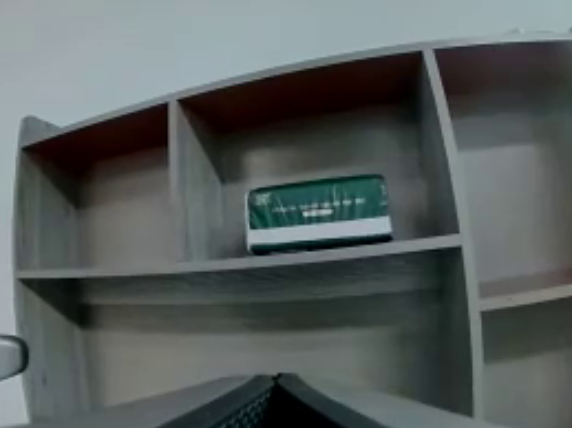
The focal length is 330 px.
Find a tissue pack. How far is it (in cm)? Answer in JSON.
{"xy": [316, 208], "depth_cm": 36.5}
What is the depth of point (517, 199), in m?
0.404
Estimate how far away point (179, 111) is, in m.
0.400
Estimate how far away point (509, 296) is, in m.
0.283
